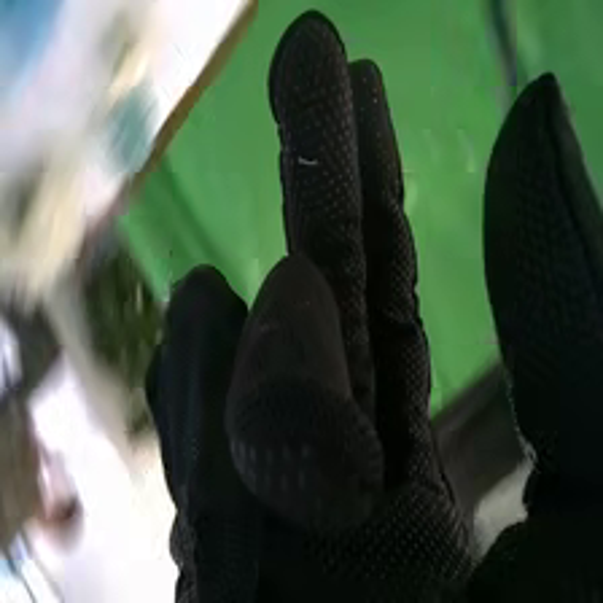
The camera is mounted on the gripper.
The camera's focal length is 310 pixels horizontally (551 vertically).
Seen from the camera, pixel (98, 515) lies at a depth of 258 centimeters.
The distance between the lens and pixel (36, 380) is 193 centimeters.
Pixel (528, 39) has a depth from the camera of 111 centimeters.
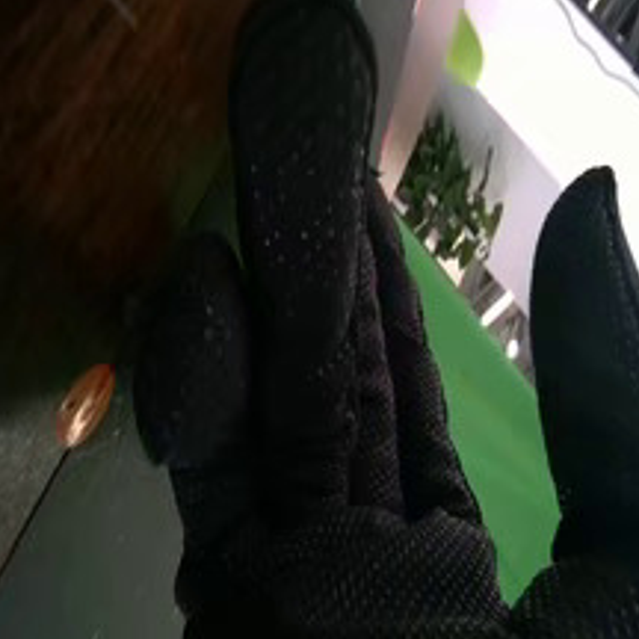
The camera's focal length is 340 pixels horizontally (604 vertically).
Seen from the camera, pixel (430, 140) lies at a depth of 273 centimeters.
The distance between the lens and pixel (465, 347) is 145 centimeters.
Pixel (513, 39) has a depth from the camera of 226 centimeters.
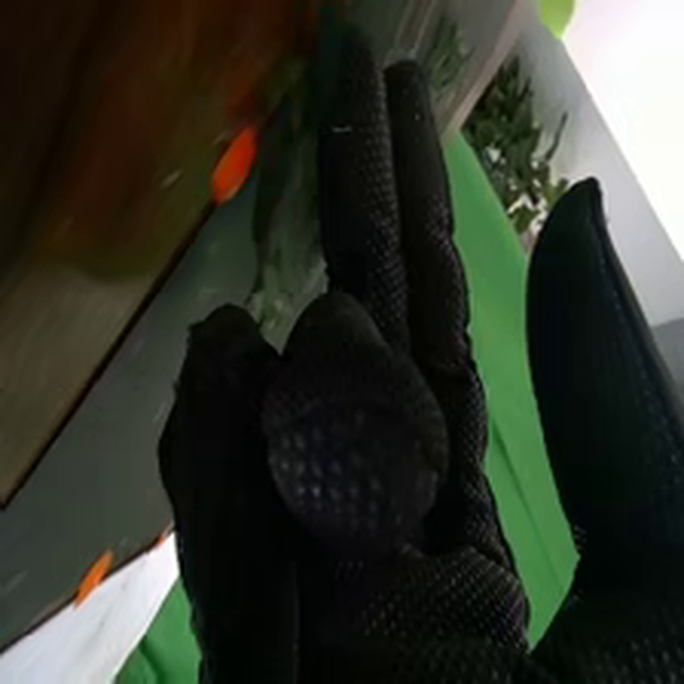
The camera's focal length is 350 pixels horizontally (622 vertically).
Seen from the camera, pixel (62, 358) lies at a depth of 7 centimeters.
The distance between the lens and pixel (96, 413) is 10 centimeters.
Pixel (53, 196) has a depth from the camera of 5 centimeters.
